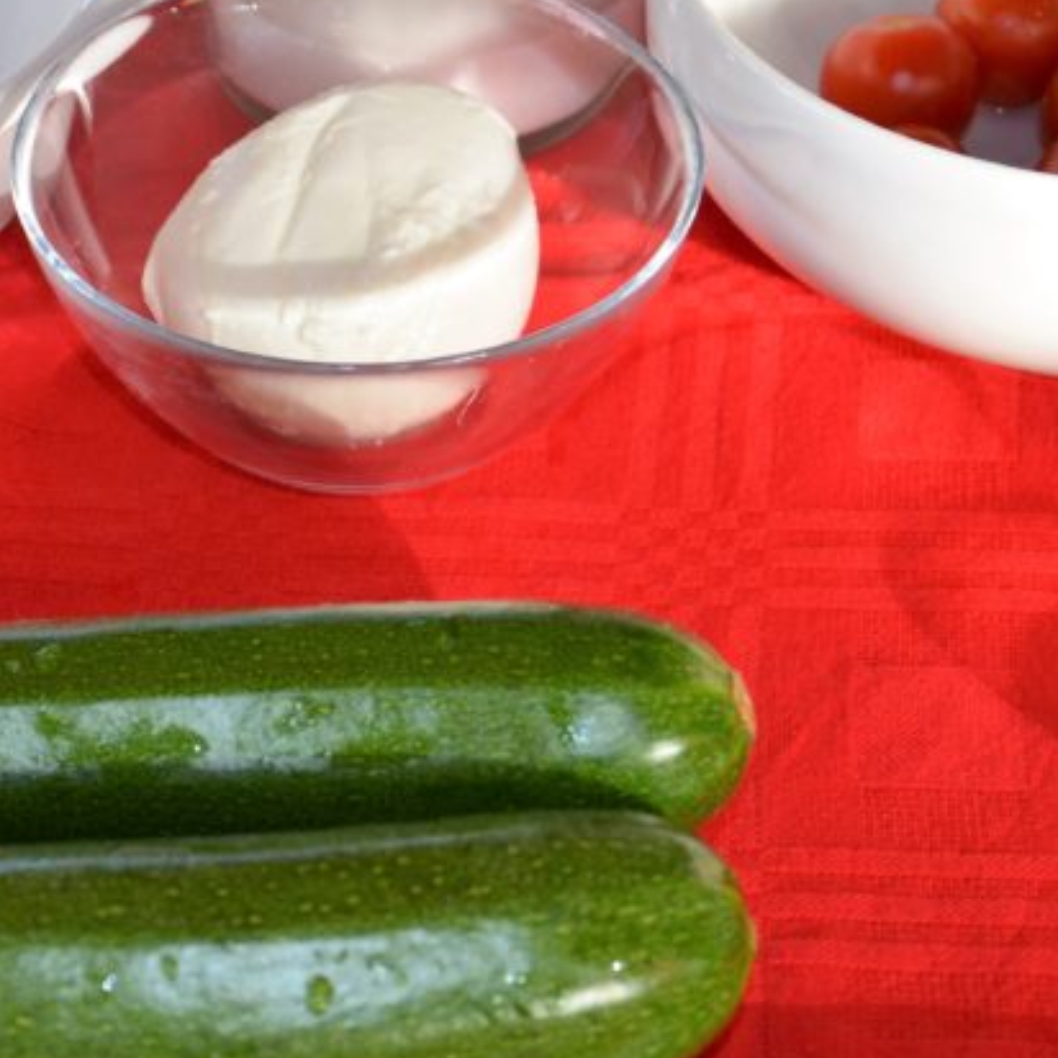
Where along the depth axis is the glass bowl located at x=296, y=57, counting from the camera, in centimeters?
73.4 cm
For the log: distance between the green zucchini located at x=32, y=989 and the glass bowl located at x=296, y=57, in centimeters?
22.5 cm
